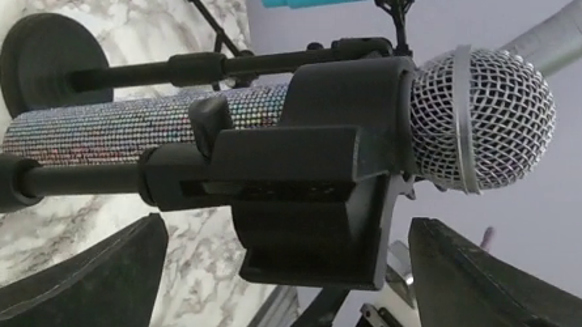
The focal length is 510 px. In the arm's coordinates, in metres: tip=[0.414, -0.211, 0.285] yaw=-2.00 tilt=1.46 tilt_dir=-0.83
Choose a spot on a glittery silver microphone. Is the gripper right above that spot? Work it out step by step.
Glittery silver microphone: at (140, 120)
Going straight down, the gripper lands at: (290, 230)
Error right in the image ≈ 0.026 m, after correcting for the viewing angle (in raw pixels, the point is left of the landing spot)
Error up in the image ≈ 0.053 m
Image right, in the arm's axes = (cos(yaw), sin(yaw)) = (cos(-2.00), sin(-2.00)) = (-0.416, -0.909)
Image up, in the arm's axes = (-sin(yaw), cos(yaw)) = (0.909, -0.416)
Move = error right × image right + error up × image up = 0.026 × (-0.416, -0.909) + 0.053 × (0.909, -0.416) = (0.037, -0.046) m
New position = tip + move = (0.414, -0.211) + (0.037, -0.046) = (0.451, -0.257) m
Distance to move = √(0.037² + (-0.046)²) = 0.059 m
Lined up (within 0.02 m)? 0.059 ≥ 0.02, so no
